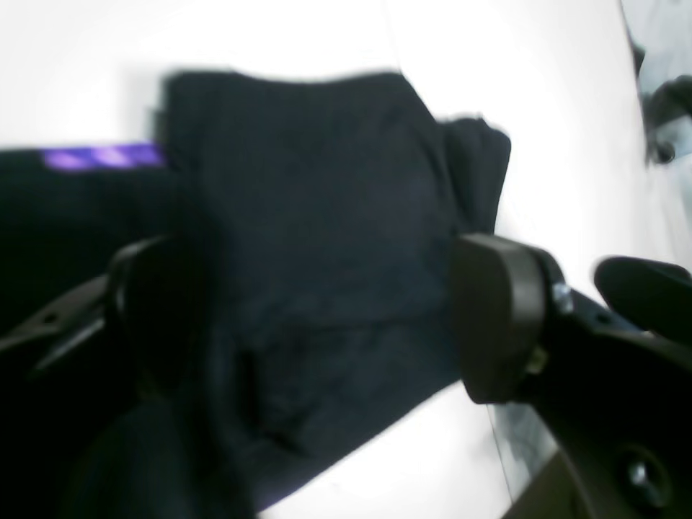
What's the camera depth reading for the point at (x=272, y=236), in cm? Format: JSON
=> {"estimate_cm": 16.1}
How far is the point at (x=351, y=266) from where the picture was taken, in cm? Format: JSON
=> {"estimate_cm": 18.4}
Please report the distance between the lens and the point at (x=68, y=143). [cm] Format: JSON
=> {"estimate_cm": 13.1}
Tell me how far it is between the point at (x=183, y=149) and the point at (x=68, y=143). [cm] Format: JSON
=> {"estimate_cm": 3.8}
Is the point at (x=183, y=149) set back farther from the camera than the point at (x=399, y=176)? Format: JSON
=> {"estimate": false}
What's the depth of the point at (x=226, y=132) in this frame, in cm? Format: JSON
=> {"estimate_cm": 15.0}
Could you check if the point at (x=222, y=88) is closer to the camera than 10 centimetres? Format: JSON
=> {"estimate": false}
